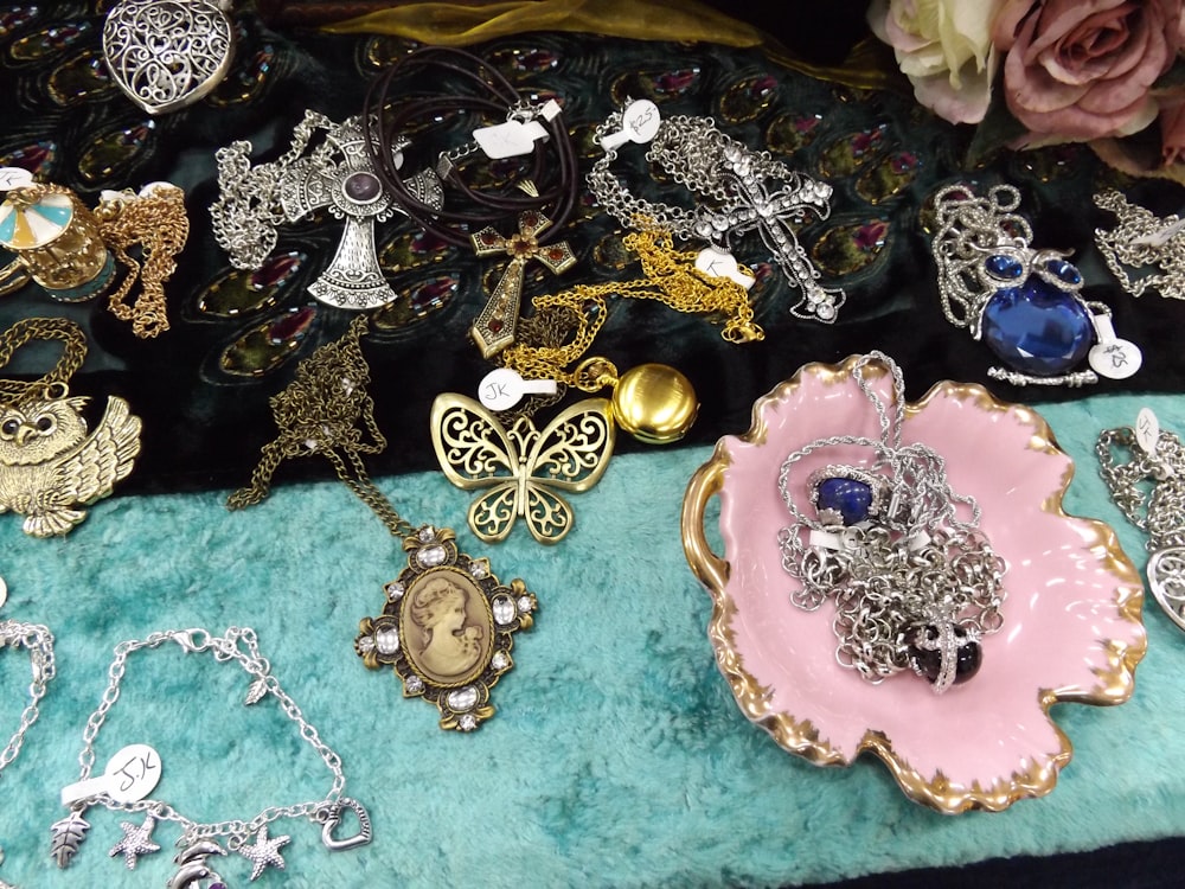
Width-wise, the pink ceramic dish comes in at 6 in.
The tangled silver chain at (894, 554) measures 3 in across.
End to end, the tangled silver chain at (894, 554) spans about 5 in.
